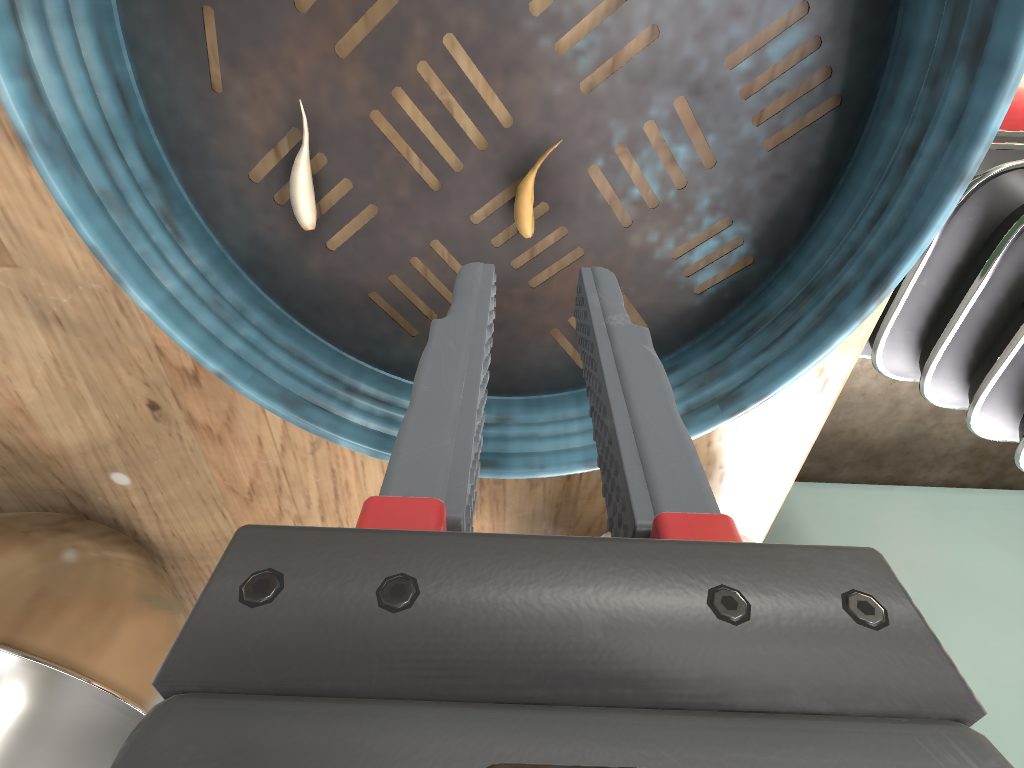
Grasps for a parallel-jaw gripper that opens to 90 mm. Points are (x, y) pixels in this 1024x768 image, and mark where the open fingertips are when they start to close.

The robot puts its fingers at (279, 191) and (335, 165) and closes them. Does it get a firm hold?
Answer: No

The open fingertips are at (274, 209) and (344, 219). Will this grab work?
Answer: Yes

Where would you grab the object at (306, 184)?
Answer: [[272, 166], [341, 190]]

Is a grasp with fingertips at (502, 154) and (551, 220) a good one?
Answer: No

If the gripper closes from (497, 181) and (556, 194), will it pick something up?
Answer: Yes

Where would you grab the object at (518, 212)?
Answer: [[488, 176], [566, 200]]

